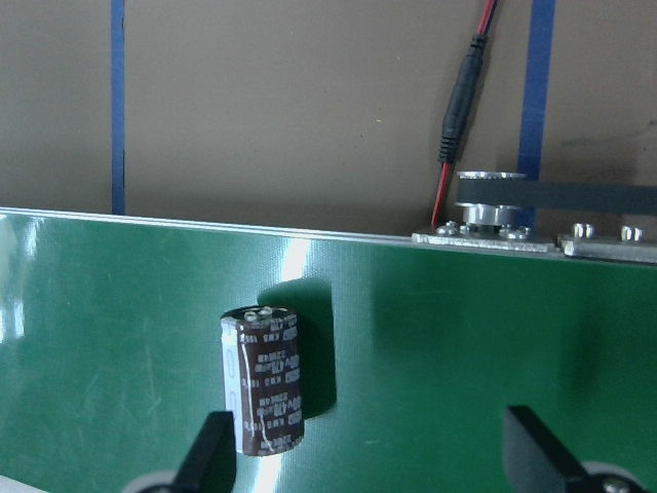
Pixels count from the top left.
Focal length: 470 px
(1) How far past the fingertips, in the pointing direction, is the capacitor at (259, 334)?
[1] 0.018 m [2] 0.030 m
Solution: 1
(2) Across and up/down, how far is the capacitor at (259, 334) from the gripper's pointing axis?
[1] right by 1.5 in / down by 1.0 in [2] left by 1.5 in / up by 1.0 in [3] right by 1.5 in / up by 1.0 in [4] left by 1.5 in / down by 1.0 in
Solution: 2
